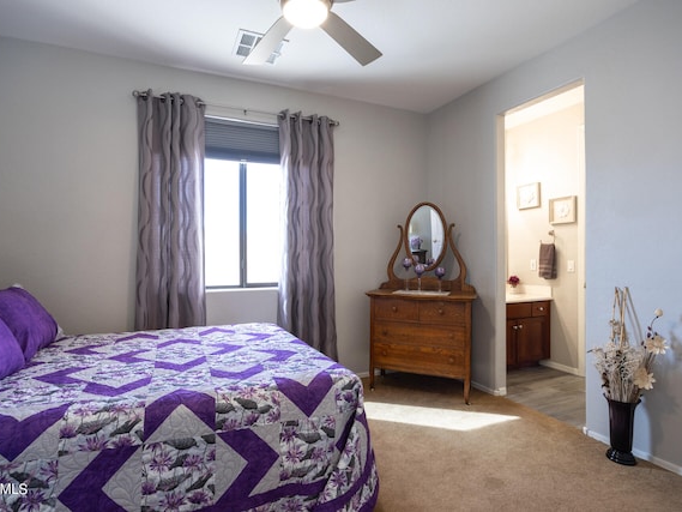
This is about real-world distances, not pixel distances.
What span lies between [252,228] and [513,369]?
10.1 feet

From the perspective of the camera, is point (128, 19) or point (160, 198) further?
point (160, 198)

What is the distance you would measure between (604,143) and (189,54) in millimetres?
2935

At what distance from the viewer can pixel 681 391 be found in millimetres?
2100

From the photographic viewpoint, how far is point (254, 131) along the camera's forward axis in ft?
10.7

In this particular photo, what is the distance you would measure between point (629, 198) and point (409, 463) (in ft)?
6.72

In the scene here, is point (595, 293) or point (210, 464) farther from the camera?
point (595, 293)

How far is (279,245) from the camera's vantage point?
329cm

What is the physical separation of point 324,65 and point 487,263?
215 centimetres

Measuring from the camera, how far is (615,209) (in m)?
2.41

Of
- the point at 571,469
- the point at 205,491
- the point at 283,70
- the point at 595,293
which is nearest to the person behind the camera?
the point at 205,491

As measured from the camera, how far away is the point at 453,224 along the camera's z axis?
3.61 m

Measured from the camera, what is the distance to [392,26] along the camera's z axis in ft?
8.17

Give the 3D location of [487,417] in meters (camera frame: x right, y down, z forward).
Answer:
(1.07, 1.19, 2.80)

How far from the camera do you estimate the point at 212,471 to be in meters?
1.35

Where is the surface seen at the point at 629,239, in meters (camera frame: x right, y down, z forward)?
(1.74, -0.10, 2.33)

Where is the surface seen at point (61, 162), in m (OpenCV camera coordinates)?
(-2.00, -0.67, 2.61)

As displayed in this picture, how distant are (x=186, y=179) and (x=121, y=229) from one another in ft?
2.00

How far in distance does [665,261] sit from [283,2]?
8.02 feet

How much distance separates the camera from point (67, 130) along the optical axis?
2.63m

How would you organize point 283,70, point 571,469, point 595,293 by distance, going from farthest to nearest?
point 283,70 → point 595,293 → point 571,469

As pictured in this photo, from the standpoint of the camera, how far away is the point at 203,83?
3.05 meters

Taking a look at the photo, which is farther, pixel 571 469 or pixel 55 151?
pixel 55 151
